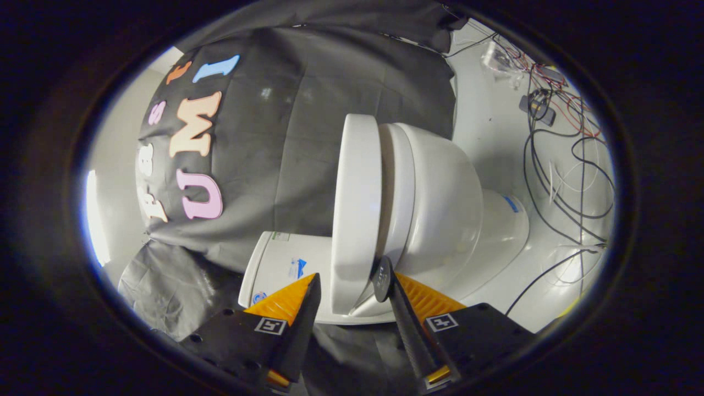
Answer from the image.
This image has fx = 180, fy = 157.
Q1. Looking from the camera, how much further away is the pale floor at [489, 142] than the spot at [342, 215]? [cm]
A1. ~28.9 cm.

Q2. If I'm looking through this camera, how far away is the tank at [286, 264]? [cm]
A2. ~47.4 cm.

Q3. Say the depth of the toilet lid at [356, 209]. [cm]
A3. ~13.1 cm.

Q4. Checking: how far is the spot at [435, 245] from my camera right now? [cm]
A4. ~14.6 cm.

Q5. the spot at [289, 174] further than 100 cm from cam
A5. Nope.

Q6. From the camera, how far is the spot at [332, 160]? [cm]
A6. ~67.6 cm.

Q7. I need the actual distance from the pale floor at [489, 142] to the tank at [286, 264], not the on-screen one. [cm]
A7. ~75.8 cm.

Q8. Looking at this photo, what's the depth of the spot at [475, 229]? [cm]
A8. ~15.5 cm.

